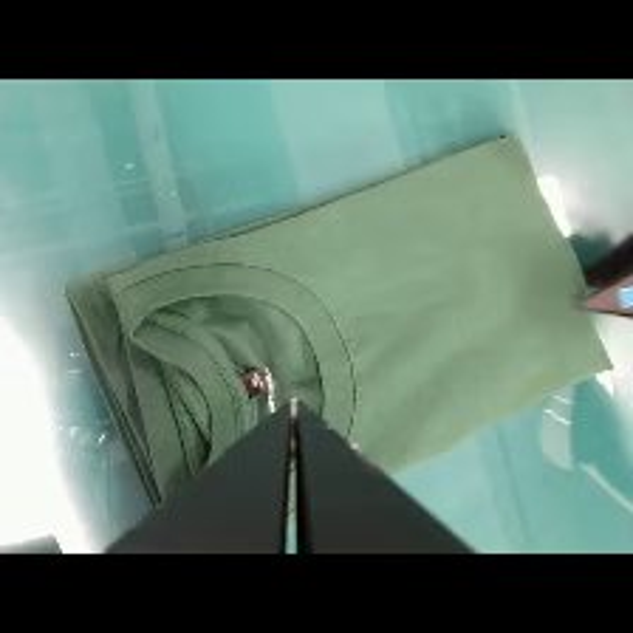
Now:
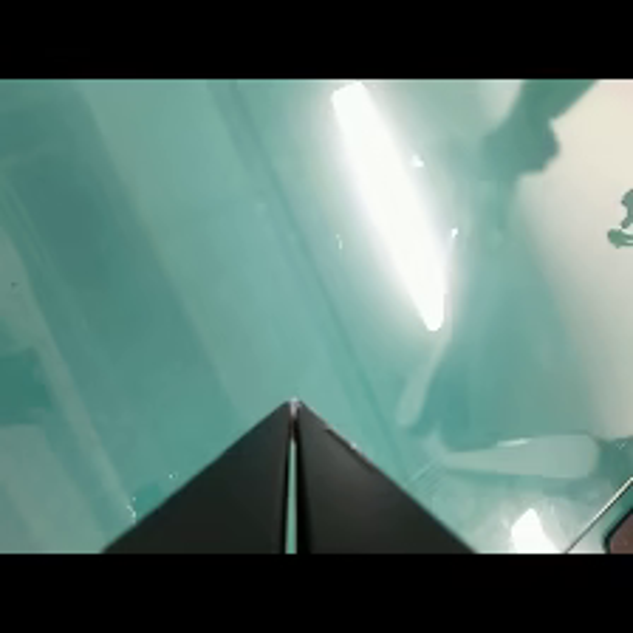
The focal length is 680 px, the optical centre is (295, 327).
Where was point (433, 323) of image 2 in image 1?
out of view
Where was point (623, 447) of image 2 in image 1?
out of view
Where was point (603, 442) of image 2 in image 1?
out of view
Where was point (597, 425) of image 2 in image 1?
out of view
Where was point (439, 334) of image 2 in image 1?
out of view
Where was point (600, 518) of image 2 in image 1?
out of view
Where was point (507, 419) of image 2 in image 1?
out of view
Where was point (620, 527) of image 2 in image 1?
out of view
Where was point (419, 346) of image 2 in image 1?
out of view
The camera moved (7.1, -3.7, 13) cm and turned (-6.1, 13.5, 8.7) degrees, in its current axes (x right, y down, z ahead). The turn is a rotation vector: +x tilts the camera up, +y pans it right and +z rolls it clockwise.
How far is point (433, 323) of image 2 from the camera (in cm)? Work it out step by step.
Same point in image 1: out of view, so can't triangulate
Depth ≈ 47.6 cm
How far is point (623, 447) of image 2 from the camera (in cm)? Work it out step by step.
Same point in image 1: out of view, so can't triangulate
Depth ≈ 58.6 cm
